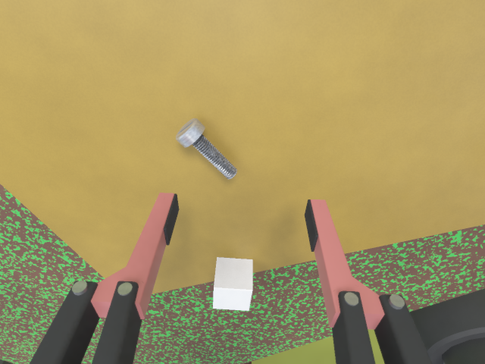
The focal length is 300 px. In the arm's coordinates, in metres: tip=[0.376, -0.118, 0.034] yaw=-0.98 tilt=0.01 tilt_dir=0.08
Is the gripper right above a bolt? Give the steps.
Bolt: at (196, 138)
Going straight down, the gripper lands at: (243, 162)
Gap right in the image: about -0.024 m
Gap up in the image: about 0.023 m
Image right, in the arm's axes = (cos(yaw), sin(yaw)) = (cos(-0.98), sin(-0.98)) = (0.557, -0.830)
Image up, in the arm's axes = (-sin(yaw), cos(yaw)) = (0.830, 0.557)
Move = gap right * image right + gap up * image up = -0.024 * (0.557, -0.830) + 0.023 * (0.830, 0.557) = (0.006, 0.033) m
Goal = tip + move = (0.376, -0.118) + (0.006, 0.033) = (0.382, -0.085) m
Length of the move = sqrt(0.006^2 + 0.033^2) = 0.034 m
Lined up (within 0.02 m)? 0.034 >= 0.02, so no
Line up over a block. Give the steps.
Block: at (233, 283)
Going straight down, the gripper lands at: (243, 162)
Gap right in the image: about -0.004 m
Gap up in the image: about -0.087 m
Image right, in the arm's axes = (cos(yaw), sin(yaw)) = (cos(-0.98), sin(-0.98)) = (0.557, -0.830)
Image up, in the arm's axes = (-sin(yaw), cos(yaw)) = (0.830, 0.557)
Move = gap right * image right + gap up * image up = -0.004 * (0.557, -0.830) + (-0.087) * (0.830, 0.557) = (-0.074, -0.045) m
Goal = tip + move = (0.376, -0.118) + (-0.074, -0.045) = (0.302, -0.163) m
Length of the move = sqrt((-0.074)^2 + (-0.045)^2) = 0.087 m
Lined up to begin with (within 0.02 m)? 0.087 >= 0.02, so no
